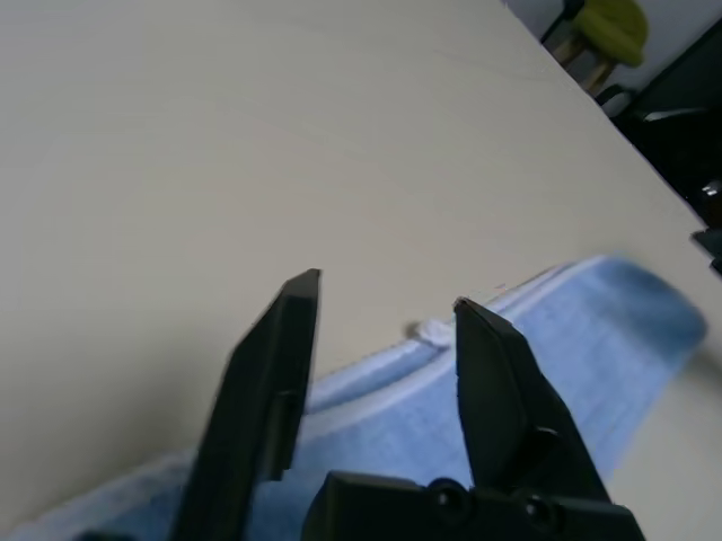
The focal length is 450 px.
depth of the surface at 442,275
267 millimetres
depth of the surface at 104,91
237 millimetres
depth of the surface at 548,443
83 millimetres
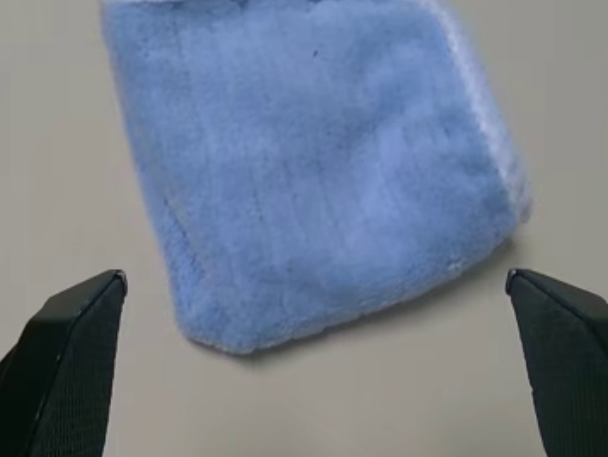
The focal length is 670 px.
depth of the surface at 467,348
260 millimetres
depth of the surface at 63,382
93 millimetres
depth of the surface at 421,326
260 millimetres
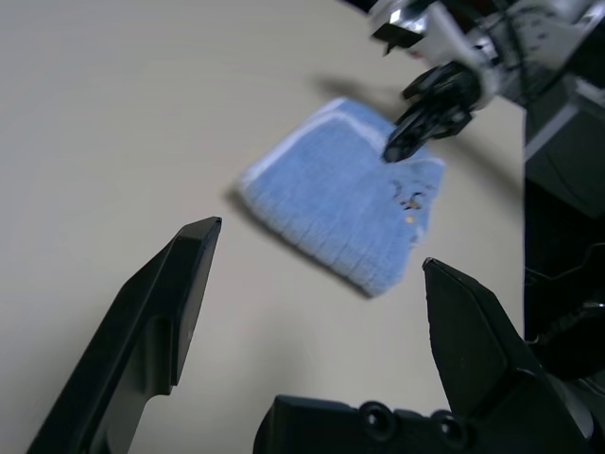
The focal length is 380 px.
depth of the surface at 129,422
72 millimetres
depth of the surface at 434,152
397 millimetres
depth of the surface at 264,261
239 millimetres
